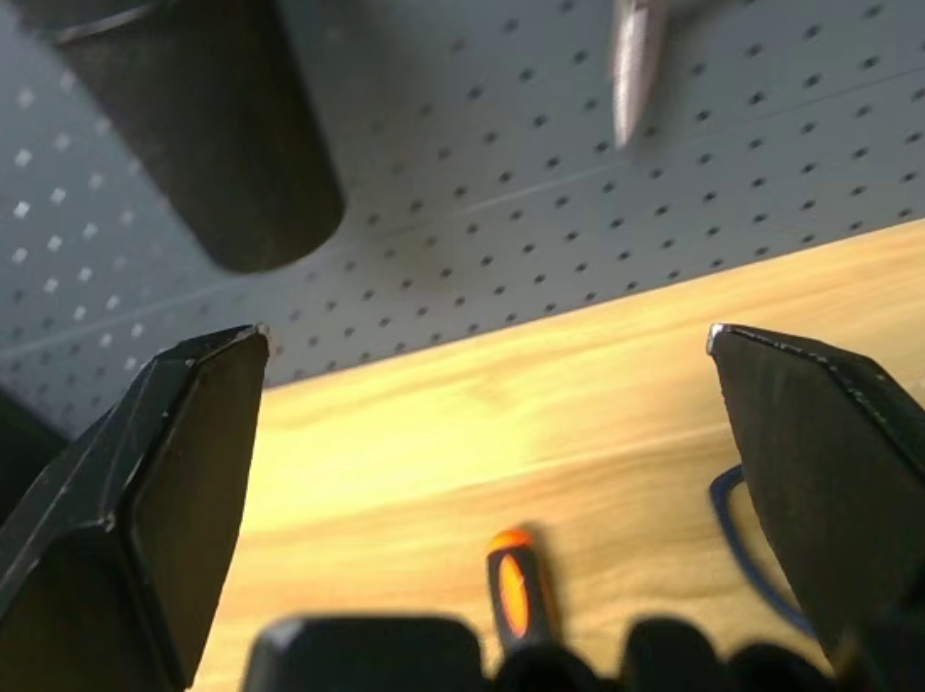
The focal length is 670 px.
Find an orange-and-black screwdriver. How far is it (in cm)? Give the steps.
Pixel: (523, 600)
Endpoints: (490, 596), (548, 584)
Apparent size = √((548 − 490)² + (596 − 584)²) = 59 px
Actual size ≈ 2.5 cm
Depth = focal length × actual size / apparent size = 670 × 2.5 / 59 = 28.4 cm
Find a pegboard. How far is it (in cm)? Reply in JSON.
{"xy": [811, 120], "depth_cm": 30.7}
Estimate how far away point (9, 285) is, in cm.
37.9
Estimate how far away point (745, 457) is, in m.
0.098
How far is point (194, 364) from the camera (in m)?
0.078
